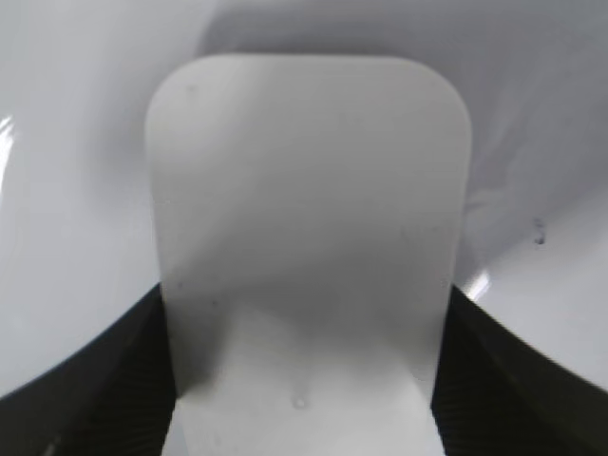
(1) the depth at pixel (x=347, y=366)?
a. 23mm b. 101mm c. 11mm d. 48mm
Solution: b
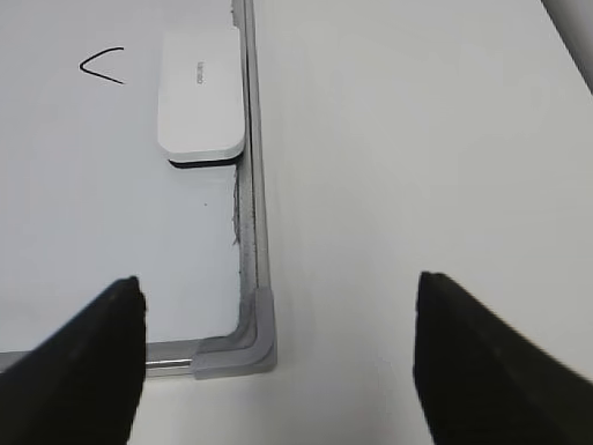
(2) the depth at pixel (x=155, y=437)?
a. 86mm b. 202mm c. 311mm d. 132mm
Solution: c
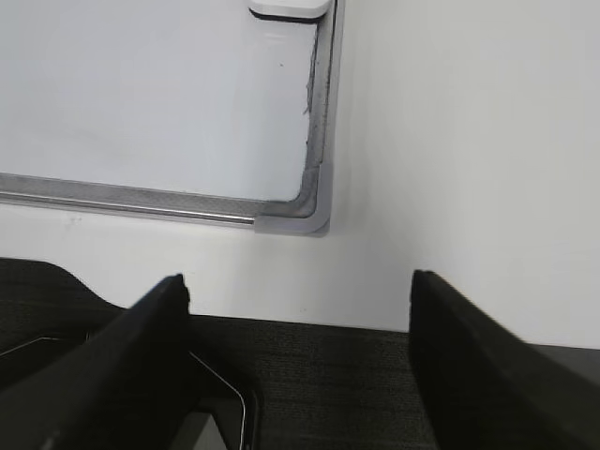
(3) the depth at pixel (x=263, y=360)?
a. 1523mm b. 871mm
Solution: b
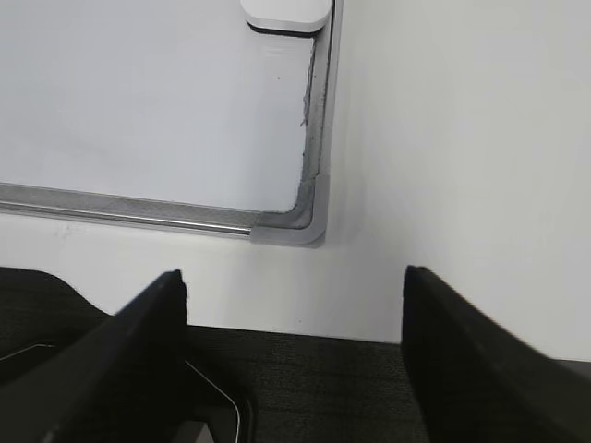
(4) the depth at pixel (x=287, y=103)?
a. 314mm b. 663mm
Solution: a
